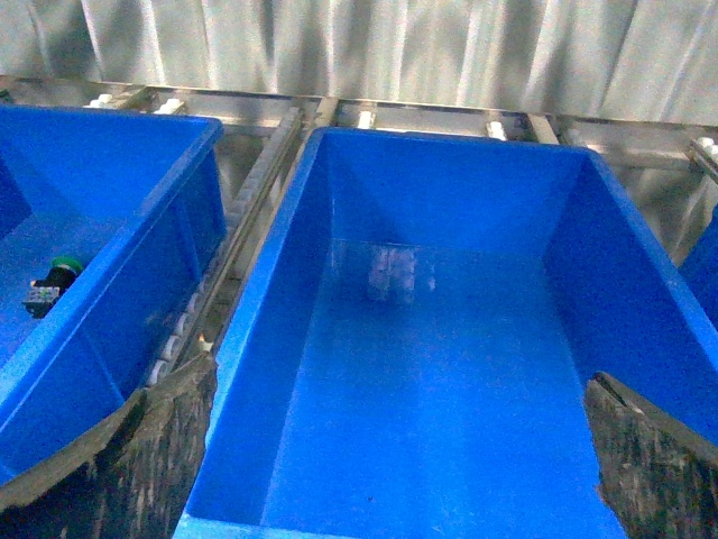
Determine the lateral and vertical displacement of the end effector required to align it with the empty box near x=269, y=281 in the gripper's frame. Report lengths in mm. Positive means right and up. -83, -125
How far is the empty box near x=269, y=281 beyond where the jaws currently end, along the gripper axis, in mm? 250
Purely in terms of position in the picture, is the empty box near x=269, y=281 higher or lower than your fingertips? higher
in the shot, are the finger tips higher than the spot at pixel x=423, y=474 yes
